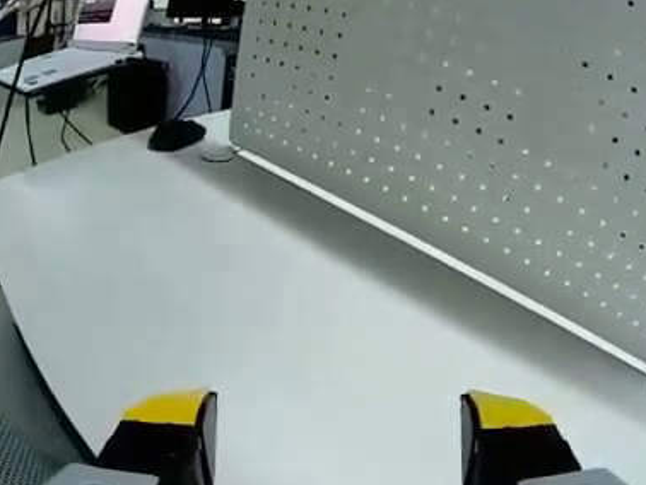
[request] How far away does pixel <387, 111> sit from the point where this was shot? Write numbers in words.
[reply] thirty-seven centimetres
[request] Which is further into the scene, pixel <305, 475> or the table at pixel <330, 303>?
[reply] the table at pixel <330, 303>
[request] Pixel <282, 193> farther than pixel <202, 333> by? Write numbers in words.
[reply] twenty centimetres
[request] Between pixel <197, 410> and pixel <452, 391>, which is at greater depth?
[reply] pixel <452, 391>
[request] Can you estimate how far pixel <452, 391> is from the table at pixel <330, 303>? Write numbers in words.
[reply] thirteen centimetres
